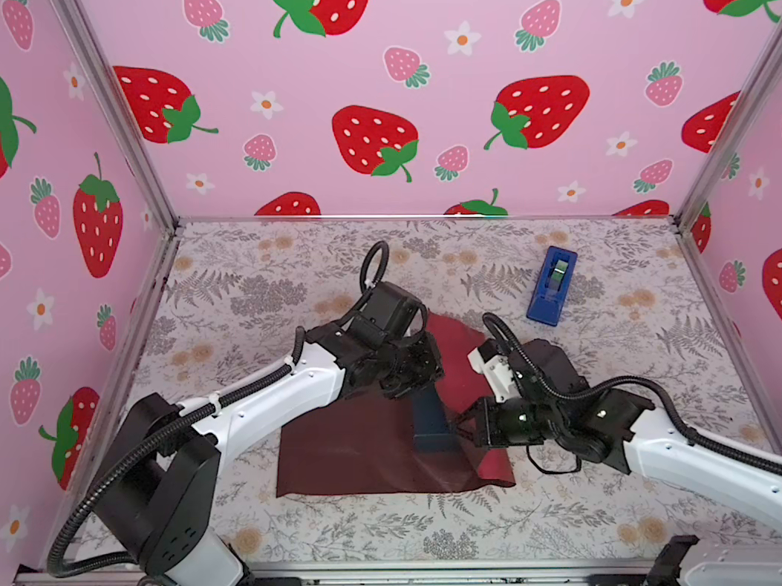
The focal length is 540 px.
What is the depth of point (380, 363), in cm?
66.0
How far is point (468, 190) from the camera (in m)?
1.221
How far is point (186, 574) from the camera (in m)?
0.552
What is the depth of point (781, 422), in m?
0.980
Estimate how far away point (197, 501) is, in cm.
45.4
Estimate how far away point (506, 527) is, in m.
0.828
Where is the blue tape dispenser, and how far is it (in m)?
(548, 297), 1.020 m
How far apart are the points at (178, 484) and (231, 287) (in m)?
0.723
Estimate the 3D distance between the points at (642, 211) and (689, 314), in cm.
30.6
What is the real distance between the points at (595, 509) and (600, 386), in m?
0.317
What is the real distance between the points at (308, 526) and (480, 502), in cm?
26.8
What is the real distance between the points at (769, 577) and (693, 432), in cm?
15.6
